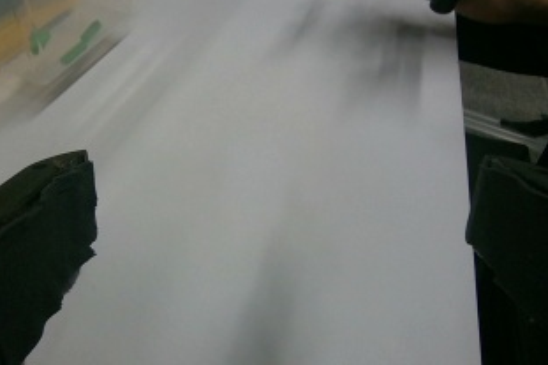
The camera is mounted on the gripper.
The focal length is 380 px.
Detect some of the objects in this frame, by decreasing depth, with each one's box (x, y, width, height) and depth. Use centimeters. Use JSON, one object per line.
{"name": "green plastic piece", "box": [81, 19, 21, 25], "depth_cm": 27.9}
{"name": "green plastic piece", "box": [60, 41, 28, 24], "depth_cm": 27.3}
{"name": "green plastic piece", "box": [30, 28, 21, 27], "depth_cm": 22.7}

